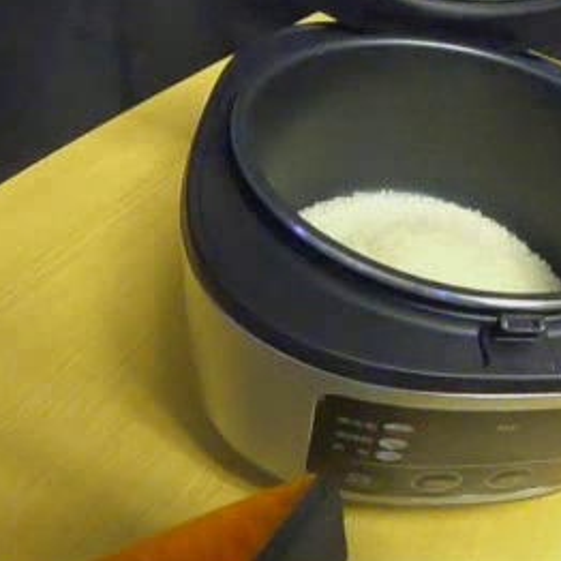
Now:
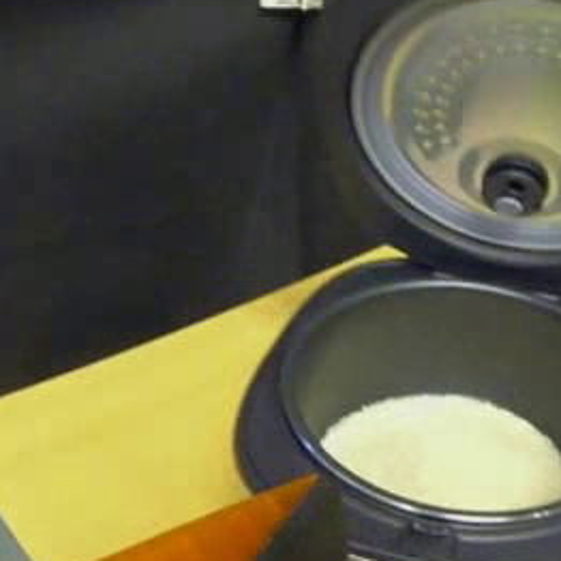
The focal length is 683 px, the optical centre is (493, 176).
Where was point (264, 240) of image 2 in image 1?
[78, 73]
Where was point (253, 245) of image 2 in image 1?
[66, 79]
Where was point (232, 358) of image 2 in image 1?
[97, 190]
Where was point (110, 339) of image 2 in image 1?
out of view
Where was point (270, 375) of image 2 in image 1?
[217, 155]
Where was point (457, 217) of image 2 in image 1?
out of view
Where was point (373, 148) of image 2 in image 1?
out of view
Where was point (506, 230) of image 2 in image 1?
out of view
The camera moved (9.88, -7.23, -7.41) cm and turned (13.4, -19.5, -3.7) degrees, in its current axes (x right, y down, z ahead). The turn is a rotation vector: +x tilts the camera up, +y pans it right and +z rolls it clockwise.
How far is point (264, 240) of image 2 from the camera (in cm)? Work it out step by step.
In image 1: (78, 73)
Lens distortion: too large to triangulate
Estimated depth ≈ 109.6 cm
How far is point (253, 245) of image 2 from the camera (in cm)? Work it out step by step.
In image 1: (66, 79)
Lens distortion: too large to triangulate
Estimated depth ≈ 108.1 cm
